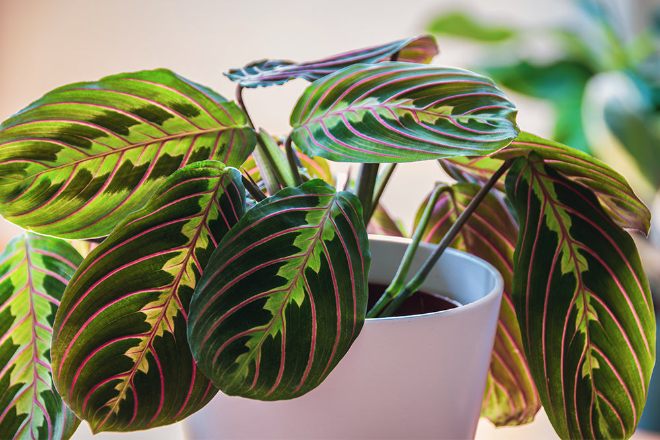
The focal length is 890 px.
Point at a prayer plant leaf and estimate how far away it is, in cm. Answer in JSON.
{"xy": [579, 305], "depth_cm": 35.5}
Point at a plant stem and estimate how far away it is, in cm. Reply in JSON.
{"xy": [445, 242], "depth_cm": 38.3}
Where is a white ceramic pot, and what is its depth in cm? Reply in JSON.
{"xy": [390, 368], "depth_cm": 32.8}
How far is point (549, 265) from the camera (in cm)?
35.8
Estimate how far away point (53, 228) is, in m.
0.330
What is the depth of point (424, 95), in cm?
33.0
